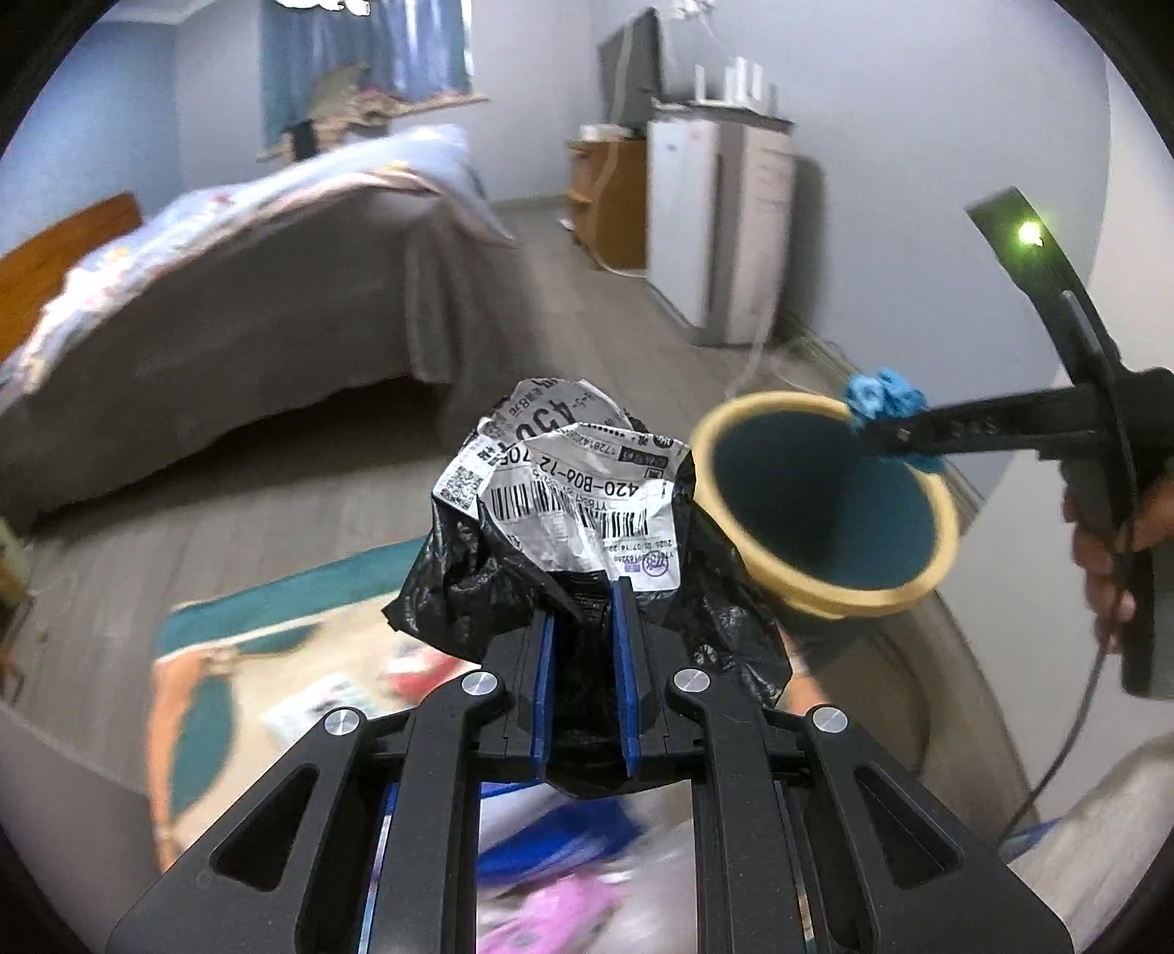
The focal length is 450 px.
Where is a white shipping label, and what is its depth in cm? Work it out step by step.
Pixel: (580, 498)
Edges: (482, 488), (673, 516)
Size in pixels = √((673 - 482)² + (516 - 488)²) = 193 px
Actual size ≈ 5.6 cm
Distance = focal length · actual size / size in pixels = 450 · 5.6 / 193 = 13.1 cm
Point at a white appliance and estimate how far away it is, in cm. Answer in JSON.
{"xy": [719, 166], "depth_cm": 75.6}
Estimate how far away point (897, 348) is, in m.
0.717
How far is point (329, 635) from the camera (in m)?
0.286
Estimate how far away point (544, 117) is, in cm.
223.5
